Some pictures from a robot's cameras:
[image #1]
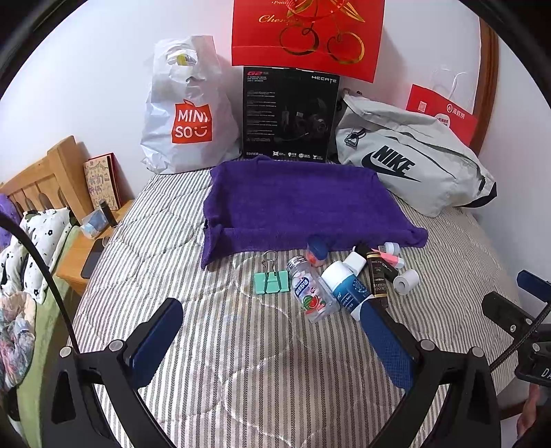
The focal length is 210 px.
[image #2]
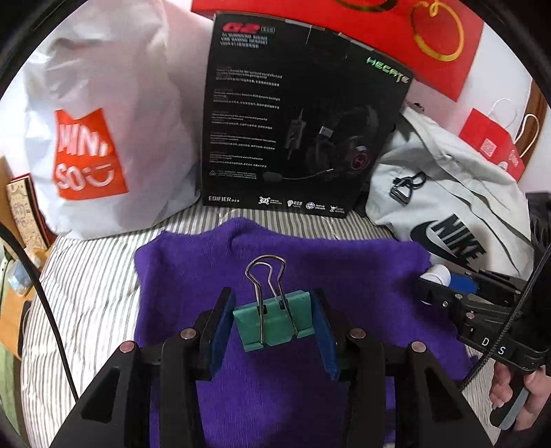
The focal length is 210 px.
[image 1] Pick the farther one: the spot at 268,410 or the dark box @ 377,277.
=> The dark box @ 377,277
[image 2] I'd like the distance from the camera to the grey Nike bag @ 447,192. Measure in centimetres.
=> Approx. 22 cm
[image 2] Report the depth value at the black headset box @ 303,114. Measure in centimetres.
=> Approx. 18 cm
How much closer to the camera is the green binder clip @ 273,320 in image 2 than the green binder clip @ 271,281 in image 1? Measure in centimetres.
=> 16 cm
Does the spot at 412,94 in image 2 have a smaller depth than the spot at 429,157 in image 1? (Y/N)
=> Y
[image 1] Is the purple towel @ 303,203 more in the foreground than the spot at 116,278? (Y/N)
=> N
